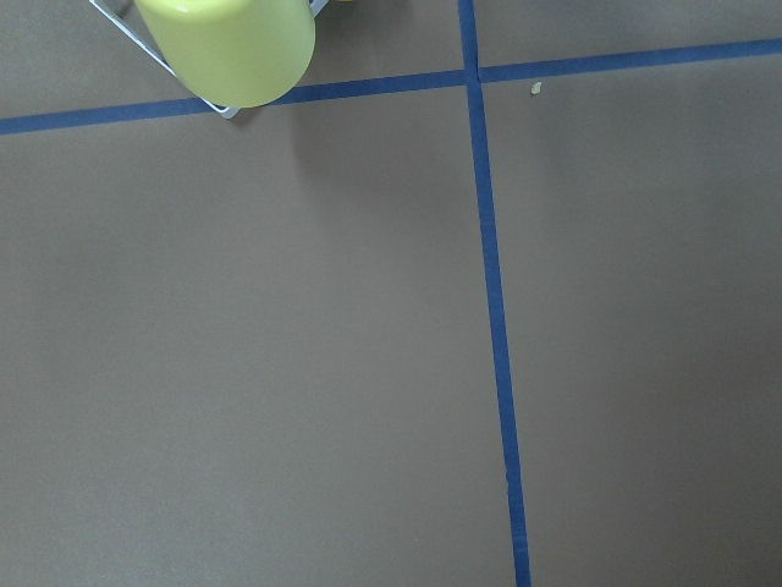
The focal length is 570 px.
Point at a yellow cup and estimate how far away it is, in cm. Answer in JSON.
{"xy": [240, 51], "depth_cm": 23.2}
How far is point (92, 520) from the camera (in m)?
0.370
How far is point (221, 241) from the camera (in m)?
0.364
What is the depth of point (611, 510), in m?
0.374
